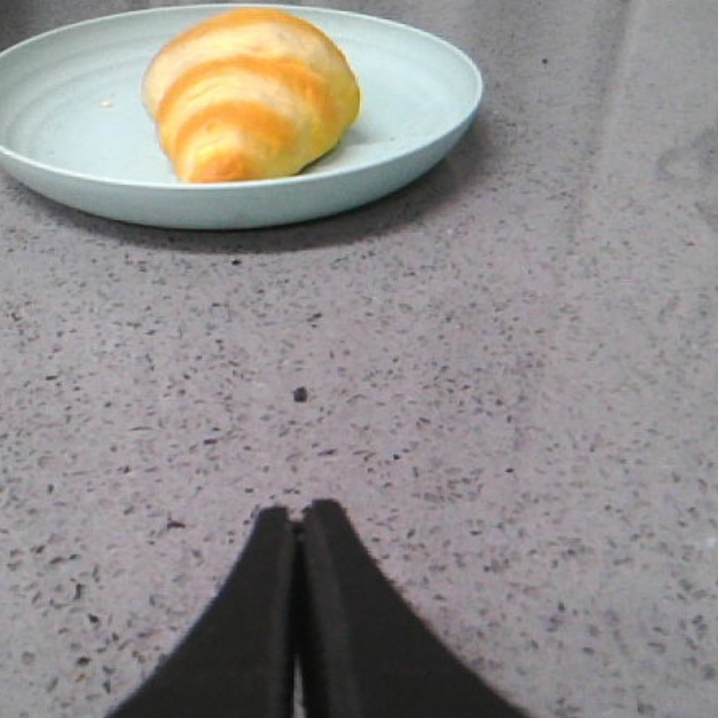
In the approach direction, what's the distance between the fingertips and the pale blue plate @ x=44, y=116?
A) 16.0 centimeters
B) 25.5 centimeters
B
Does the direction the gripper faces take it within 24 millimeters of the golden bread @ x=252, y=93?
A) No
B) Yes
A
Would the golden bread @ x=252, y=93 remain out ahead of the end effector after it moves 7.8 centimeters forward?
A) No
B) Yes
B
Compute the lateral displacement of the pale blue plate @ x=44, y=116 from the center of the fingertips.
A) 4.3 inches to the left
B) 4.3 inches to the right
A
